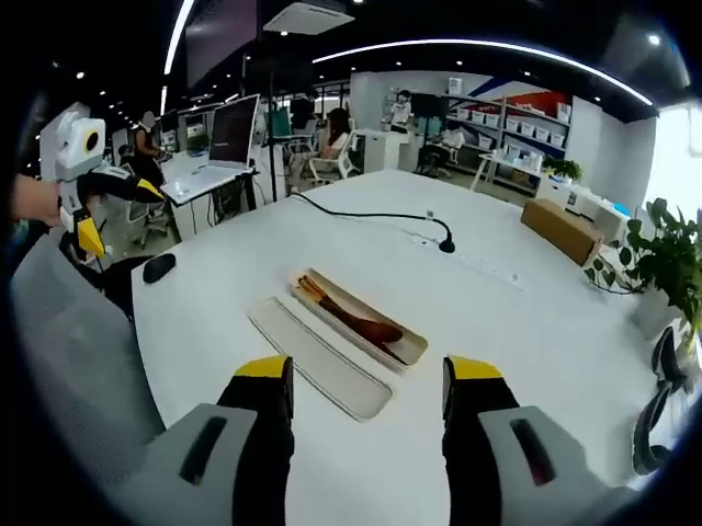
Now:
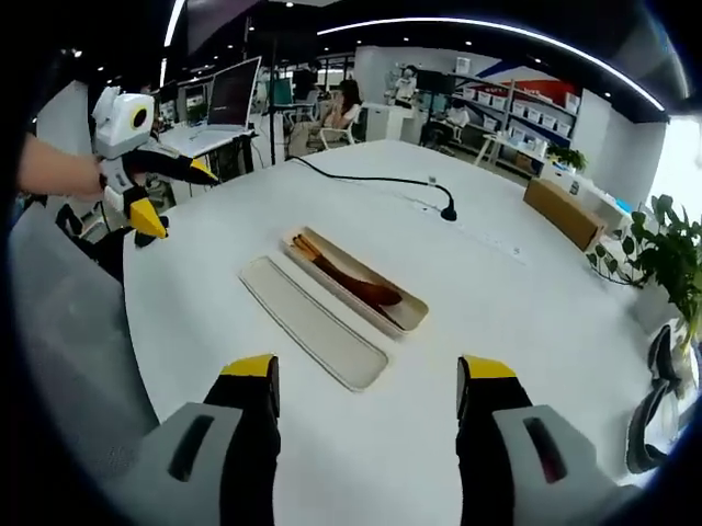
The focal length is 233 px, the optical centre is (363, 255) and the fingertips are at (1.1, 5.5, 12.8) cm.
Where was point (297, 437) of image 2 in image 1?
[308, 461]
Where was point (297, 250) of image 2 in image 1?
[303, 291]
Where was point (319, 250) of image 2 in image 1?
[324, 291]
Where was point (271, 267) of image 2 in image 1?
[279, 308]
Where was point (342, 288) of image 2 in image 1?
[346, 327]
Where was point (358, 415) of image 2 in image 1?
[364, 442]
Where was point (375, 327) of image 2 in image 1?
[379, 362]
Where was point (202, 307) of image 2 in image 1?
[215, 344]
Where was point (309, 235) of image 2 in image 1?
[314, 276]
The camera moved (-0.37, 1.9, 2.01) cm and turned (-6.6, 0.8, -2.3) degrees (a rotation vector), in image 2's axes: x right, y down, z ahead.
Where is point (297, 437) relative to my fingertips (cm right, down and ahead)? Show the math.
Match in image 1: (308, 461)
Lens distortion: too large to triangulate
Estimated depth ≈ 15.7 cm
Right of the camera ≈ -6.0 cm
Down from the camera ≈ 16.6 cm
From the fingertips = (right, down, depth) - fingertips = (-6.0, 16.6, 15.7) - (1.1, 5.5, 12.8) = (-7.1, 11.1, 2.9) cm
Between the fingers? no
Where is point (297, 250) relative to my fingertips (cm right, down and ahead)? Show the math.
Match in image 1: (303, 291)
Lens distortion: too large to triangulate
Estimated depth ≈ 33.4 cm
Right of the camera ≈ -9.7 cm
Down from the camera ≈ -0.8 cm
From the fingertips = (right, down, depth) - fingertips = (-9.7, -0.8, 33.4) - (1.1, 5.5, 12.8) = (-10.8, -6.3, 20.6) cm
Between the fingers? no
